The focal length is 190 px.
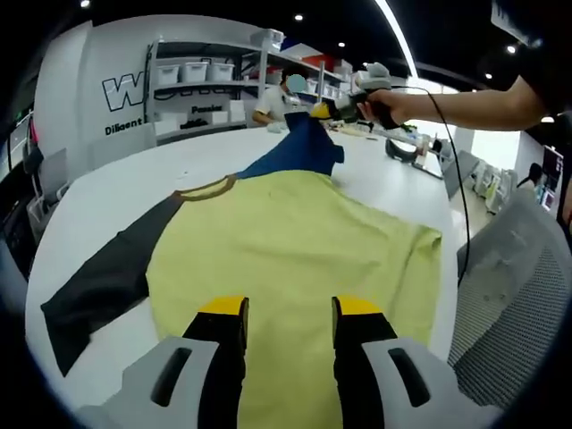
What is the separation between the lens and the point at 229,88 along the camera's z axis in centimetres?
241.1

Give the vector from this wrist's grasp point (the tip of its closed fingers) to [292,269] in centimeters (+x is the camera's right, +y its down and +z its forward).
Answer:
(0.5, 0.7, 6.6)

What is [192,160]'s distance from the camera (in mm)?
521

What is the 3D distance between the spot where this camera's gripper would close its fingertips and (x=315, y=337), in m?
0.053

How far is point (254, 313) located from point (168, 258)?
12.0 centimetres

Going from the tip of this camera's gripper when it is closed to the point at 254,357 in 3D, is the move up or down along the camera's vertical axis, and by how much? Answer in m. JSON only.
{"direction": "down", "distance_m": 0.056}

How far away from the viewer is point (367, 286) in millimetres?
173

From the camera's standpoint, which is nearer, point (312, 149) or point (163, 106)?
point (312, 149)

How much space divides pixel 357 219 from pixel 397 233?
68 millimetres

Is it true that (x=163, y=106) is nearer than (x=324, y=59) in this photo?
Yes

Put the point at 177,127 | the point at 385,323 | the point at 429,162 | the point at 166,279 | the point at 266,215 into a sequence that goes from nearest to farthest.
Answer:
the point at 385,323 → the point at 166,279 → the point at 266,215 → the point at 429,162 → the point at 177,127

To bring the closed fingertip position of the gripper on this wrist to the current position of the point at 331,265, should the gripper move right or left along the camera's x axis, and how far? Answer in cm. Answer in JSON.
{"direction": "right", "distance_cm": 4.7}

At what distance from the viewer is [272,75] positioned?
8.147 feet

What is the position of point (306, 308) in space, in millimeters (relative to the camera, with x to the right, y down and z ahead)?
(14, 83, 152)

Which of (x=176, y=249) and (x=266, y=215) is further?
(x=266, y=215)

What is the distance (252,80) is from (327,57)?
9.514ft

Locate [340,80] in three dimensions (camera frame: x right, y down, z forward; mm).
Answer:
(1227, -3223, 3655)

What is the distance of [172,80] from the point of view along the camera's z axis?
4.401ft

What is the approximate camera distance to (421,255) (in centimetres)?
21.5

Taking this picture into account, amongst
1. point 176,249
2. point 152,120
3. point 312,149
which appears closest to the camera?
point 176,249

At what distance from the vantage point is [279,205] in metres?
0.293

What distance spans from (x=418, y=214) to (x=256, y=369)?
0.369 metres

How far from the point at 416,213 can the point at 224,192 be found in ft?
1.236

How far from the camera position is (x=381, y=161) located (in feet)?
2.127

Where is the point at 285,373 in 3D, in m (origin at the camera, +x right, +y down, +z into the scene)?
(-0.003, 0.115, 0.101)

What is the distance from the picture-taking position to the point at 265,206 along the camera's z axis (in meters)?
0.289

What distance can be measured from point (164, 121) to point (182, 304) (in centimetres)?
209.8
